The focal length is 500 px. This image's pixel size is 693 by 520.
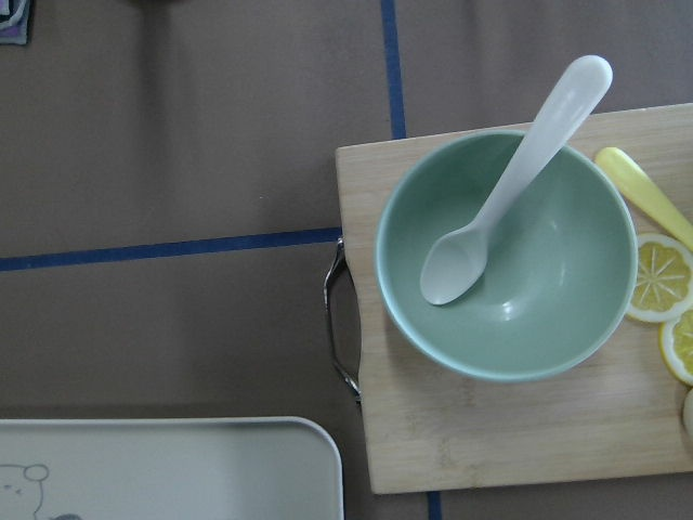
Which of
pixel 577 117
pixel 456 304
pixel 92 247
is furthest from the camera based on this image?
pixel 92 247

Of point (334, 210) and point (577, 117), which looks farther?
point (334, 210)

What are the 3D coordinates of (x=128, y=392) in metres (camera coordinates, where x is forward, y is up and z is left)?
(0.369, -0.099, 0.162)

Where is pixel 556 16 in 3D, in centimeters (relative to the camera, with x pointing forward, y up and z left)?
(35.8, 17.3, -14.9)

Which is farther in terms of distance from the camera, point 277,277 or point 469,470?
point 277,277

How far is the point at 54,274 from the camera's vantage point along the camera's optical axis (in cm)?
38.0

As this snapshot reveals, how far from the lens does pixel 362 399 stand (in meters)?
0.339

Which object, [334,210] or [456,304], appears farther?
[334,210]

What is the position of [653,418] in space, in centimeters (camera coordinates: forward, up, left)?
(32.2, -10.4, -19.7)

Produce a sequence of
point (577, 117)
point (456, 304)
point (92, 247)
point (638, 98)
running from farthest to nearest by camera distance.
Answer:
point (92, 247) > point (638, 98) > point (456, 304) > point (577, 117)

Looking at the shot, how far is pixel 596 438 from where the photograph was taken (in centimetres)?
32.4

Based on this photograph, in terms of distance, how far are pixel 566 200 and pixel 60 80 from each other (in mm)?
380

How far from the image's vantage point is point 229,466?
1.170ft

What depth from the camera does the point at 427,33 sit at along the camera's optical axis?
366 millimetres

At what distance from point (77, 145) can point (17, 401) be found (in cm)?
19.9

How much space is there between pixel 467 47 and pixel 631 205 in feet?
0.521

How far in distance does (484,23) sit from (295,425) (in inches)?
12.56

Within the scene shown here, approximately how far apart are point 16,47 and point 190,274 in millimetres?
233

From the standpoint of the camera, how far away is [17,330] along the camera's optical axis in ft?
1.248

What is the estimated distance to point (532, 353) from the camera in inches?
10.85

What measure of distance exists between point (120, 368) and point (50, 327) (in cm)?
6.4

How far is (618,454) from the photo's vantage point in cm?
32.3

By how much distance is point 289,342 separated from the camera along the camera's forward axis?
1.180 feet
